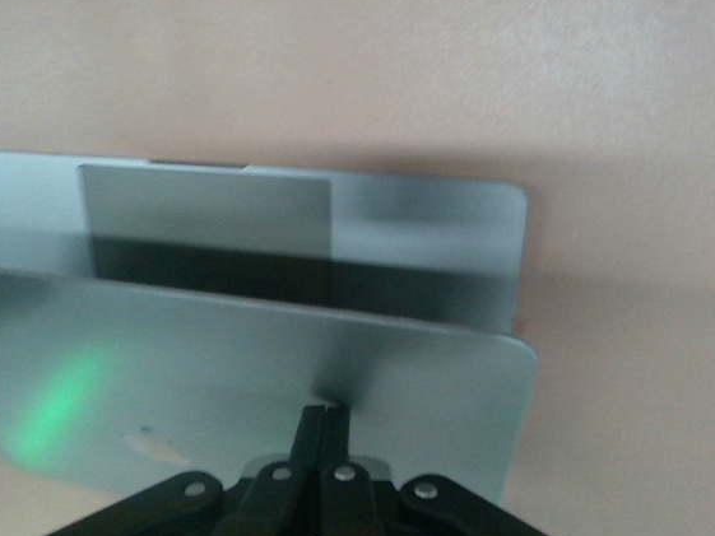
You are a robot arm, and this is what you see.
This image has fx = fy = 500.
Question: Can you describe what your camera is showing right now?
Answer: A blurry close view shows smooth grey panels with rounded corners against a plain beige surface, with a black gripper at the bottom edge.

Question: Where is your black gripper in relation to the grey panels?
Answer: The black gripper is in front of the nearer grey panel, at the bottom of the view.

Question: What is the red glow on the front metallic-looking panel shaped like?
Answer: The glow is green, an elongated smear.

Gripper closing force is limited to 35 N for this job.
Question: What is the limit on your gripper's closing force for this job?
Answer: My gripper's closing force is limited to 35 N.

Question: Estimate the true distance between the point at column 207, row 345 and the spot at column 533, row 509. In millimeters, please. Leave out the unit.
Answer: 193

